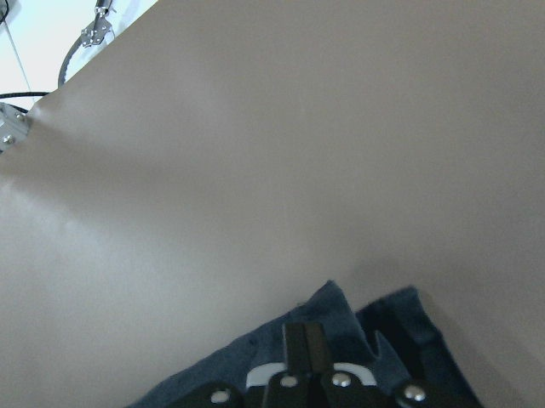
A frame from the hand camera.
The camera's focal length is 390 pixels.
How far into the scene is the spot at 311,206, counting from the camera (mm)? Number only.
255
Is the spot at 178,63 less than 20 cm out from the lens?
No
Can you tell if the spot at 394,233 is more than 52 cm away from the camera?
No
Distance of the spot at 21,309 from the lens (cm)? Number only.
32.3
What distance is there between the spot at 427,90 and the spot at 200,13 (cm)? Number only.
25.6
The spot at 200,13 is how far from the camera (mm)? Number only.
401
